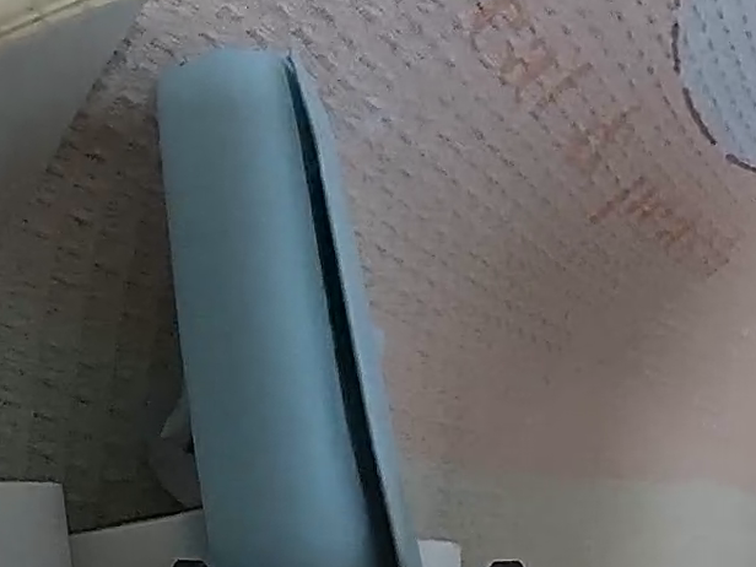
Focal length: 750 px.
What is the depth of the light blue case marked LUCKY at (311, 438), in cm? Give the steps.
Real size ≈ 3.4 cm
Opposite edges: (196, 461), (389, 423)
Size in the image = √((389 − 196)² + (461 − 423)²) = 197 px
Distance = focal length × real size ÷ size in the image = 750 × 3.4 ÷ 197 = 12.9 cm
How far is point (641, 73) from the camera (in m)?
0.21
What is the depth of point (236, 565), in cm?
12.0
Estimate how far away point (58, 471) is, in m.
0.16
